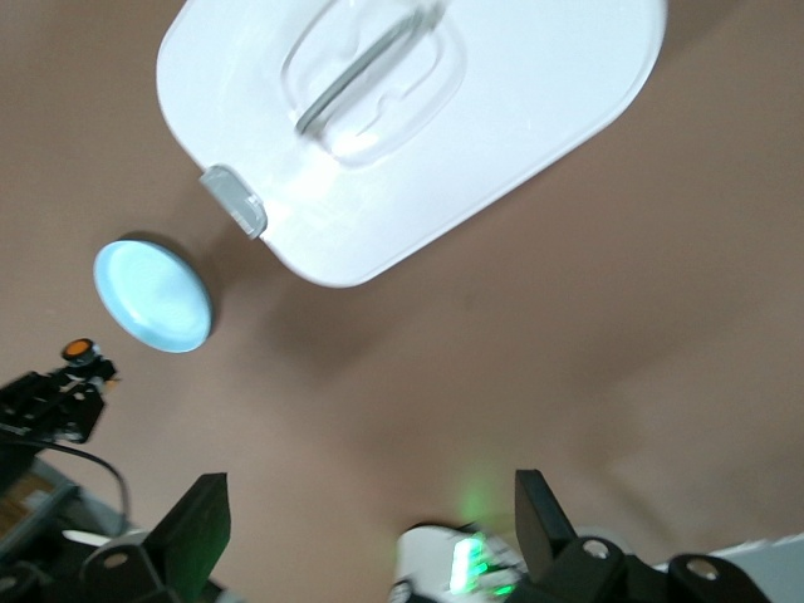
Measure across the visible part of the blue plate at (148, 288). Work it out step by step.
Actual size ≈ 18.5 cm
Edge pixels: (105, 246), (201, 342)
Size in the image = √((201 - 105)² + (342 - 246)²) = 136 px
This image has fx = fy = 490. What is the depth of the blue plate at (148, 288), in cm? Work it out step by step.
Depth = focal length × actual size / size in the image = 490 × 18.5 / 136 = 66.7 cm
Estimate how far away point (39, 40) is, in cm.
55.1
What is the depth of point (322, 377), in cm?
70.2
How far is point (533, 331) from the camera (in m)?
0.567
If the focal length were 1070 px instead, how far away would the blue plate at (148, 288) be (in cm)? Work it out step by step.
Depth = focal length × actual size / size in the image = 1070 × 18.5 / 136 = 145.6 cm
